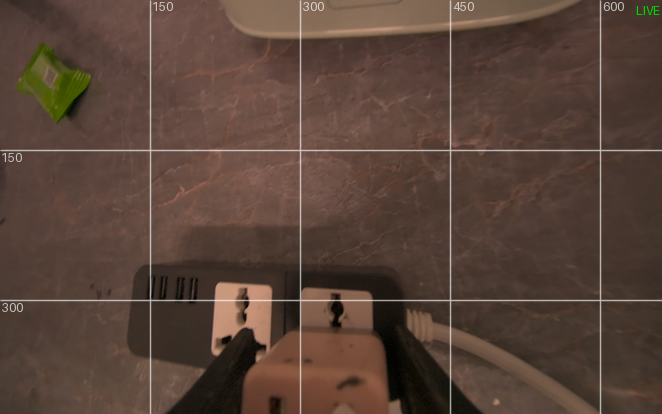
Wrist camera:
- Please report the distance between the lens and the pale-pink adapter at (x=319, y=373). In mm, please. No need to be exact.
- The scene depth at the pale-pink adapter at (x=319, y=373) is 66 millimeters.
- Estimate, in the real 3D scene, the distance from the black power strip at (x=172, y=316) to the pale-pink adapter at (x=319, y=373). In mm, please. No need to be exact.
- A string stretched from the black power strip at (x=172, y=316) to the pale-pink adapter at (x=319, y=373) would measure 106 millimeters.
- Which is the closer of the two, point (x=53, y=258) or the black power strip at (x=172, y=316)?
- In the depth comparison of point (x=53, y=258) and the black power strip at (x=172, y=316), the closer one is the black power strip at (x=172, y=316).
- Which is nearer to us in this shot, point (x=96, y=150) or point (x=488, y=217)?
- In this photo, of point (x=96, y=150) and point (x=488, y=217), the one closer to the camera is point (x=488, y=217).
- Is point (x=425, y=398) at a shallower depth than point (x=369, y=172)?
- Yes
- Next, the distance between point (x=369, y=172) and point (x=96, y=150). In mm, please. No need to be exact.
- Point (x=369, y=172) and point (x=96, y=150) are 253 millimeters apart.
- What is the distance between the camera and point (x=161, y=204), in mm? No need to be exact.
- The camera sees point (x=161, y=204) at a depth of 184 millimeters.
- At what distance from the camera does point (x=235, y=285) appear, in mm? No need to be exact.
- The camera sees point (x=235, y=285) at a depth of 121 millimeters.
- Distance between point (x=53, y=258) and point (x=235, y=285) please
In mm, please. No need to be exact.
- The estimated distance from point (x=235, y=285) to point (x=53, y=258) is 219 millimeters.
